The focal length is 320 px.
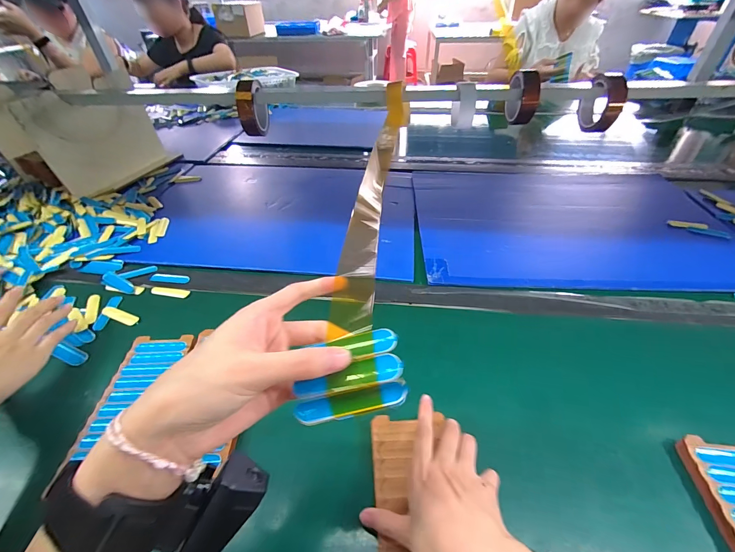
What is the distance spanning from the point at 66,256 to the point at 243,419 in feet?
2.025

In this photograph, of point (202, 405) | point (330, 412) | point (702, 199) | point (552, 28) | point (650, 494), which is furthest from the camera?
point (552, 28)

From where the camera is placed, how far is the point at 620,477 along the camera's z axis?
0.976ft

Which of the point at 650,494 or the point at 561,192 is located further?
the point at 561,192

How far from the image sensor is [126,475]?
0.148 metres

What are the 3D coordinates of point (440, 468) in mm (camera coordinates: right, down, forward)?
(58, 154, 256)

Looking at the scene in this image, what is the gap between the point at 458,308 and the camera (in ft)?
1.514

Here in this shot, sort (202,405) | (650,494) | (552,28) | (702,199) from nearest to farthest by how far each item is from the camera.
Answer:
(202,405) < (650,494) < (702,199) < (552,28)

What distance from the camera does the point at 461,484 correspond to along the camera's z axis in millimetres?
242

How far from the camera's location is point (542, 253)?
553 millimetres

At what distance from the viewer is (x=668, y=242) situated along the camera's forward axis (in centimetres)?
56.8

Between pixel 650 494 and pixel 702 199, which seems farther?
pixel 702 199

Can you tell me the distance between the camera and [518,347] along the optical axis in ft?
1.336

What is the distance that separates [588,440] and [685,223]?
0.539 metres

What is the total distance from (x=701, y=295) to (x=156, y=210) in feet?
3.238

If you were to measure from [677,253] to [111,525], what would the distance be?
2.518ft

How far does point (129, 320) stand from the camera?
1.493ft

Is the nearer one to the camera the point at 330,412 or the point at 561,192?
the point at 330,412

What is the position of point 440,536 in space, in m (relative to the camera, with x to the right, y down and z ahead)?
(0.047, 0.170, 0.209)

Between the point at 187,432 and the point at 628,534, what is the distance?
0.354 meters

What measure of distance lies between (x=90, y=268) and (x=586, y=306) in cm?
79.3

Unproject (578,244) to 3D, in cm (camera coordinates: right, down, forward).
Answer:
(37.8, -5.7, 57.3)

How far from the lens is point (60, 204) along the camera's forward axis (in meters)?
0.671
